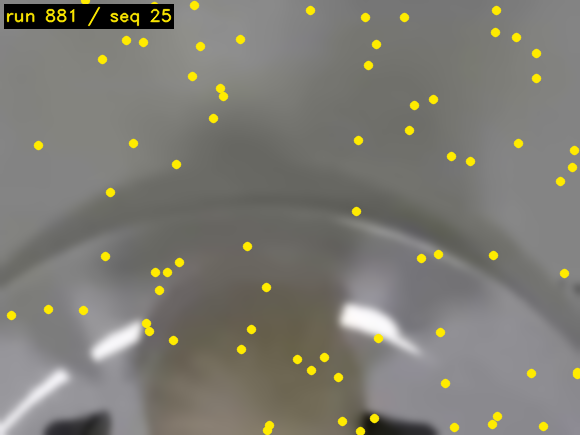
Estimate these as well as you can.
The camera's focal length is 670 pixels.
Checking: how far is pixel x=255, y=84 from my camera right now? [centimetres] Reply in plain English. It's about 26.3 cm away.
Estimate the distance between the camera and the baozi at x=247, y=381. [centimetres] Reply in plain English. It's roughly 24.2 cm from the lens.
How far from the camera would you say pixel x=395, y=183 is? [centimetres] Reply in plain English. 27.1 cm or so.
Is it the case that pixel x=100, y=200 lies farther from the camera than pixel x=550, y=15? No
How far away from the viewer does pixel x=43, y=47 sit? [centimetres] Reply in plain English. Approximately 24.8 cm.
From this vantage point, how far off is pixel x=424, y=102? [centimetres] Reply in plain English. It's about 27.7 cm away.
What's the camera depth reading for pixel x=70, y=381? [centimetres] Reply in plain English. I'd say 22.4 cm.
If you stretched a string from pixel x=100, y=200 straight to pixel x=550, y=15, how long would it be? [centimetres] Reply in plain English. It comes to 19.7 cm.
